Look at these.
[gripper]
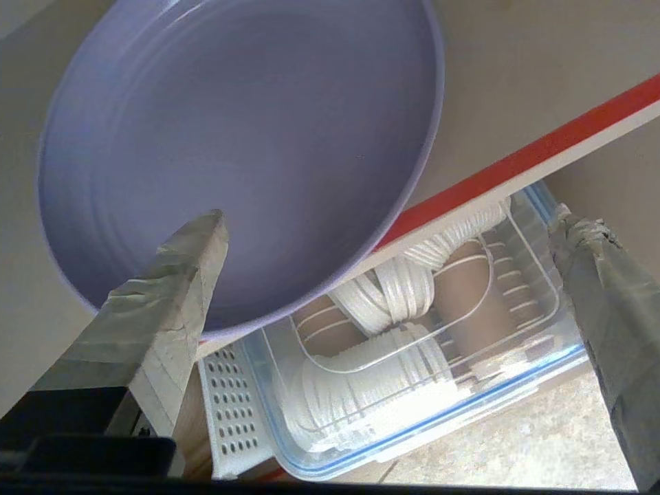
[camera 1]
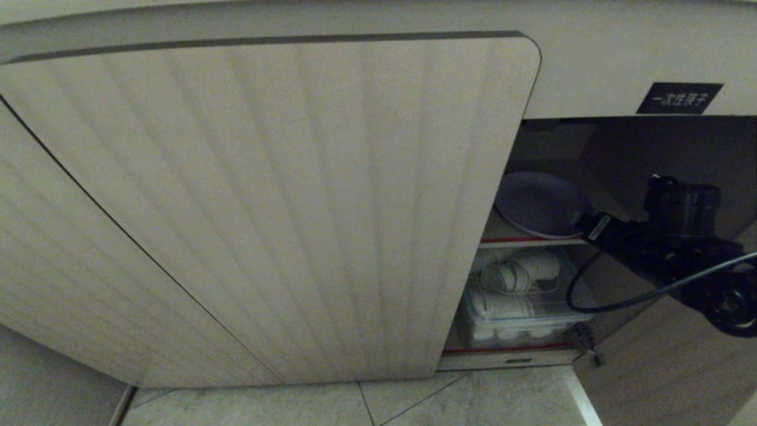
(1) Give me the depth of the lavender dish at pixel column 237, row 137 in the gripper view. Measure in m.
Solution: 0.231
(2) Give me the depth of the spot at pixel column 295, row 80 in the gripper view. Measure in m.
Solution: 0.226
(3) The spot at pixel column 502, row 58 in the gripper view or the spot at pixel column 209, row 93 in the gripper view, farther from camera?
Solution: spot at pixel column 209, row 93 in the gripper view
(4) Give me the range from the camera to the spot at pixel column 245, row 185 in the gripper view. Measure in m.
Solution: 0.217
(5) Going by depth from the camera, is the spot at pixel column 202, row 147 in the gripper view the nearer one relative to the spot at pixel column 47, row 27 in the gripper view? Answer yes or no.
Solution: Yes.
